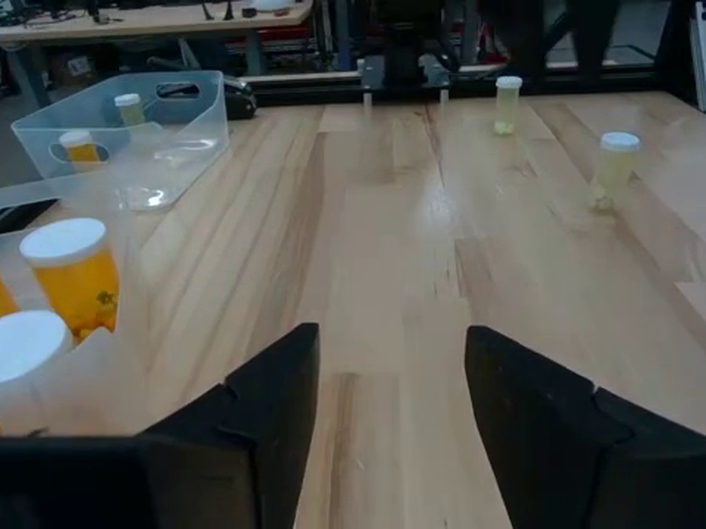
The distance from the camera to the point at (15,397) comes out to 191 millimetres.
The depth at the point at (633,309) is 302 millimetres.
The depth of the point at (581,409) is 67 millimetres.
In terms of distance to the camera, between the point at (514,36) and the point at (265,454) the larger belongs to the point at (514,36).
